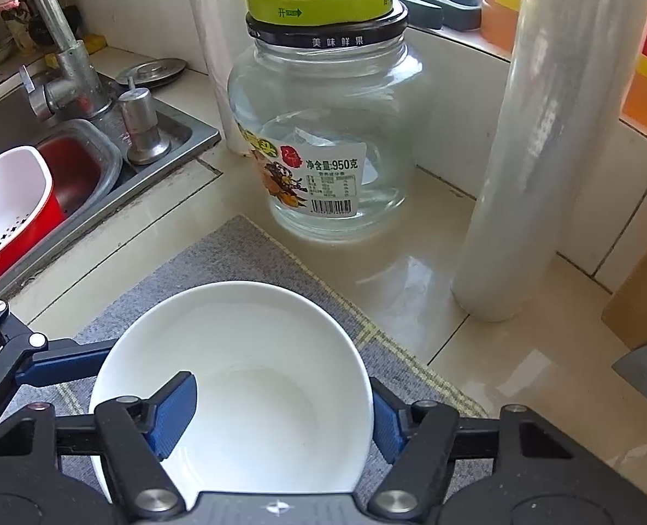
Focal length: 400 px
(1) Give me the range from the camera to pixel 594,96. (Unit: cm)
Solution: 10.8
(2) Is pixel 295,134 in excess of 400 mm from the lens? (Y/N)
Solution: N
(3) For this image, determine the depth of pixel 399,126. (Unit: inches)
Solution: 7.6
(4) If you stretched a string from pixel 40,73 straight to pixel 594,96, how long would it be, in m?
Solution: 0.857
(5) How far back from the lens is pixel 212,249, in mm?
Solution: 252
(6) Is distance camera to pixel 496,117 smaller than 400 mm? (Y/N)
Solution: Y
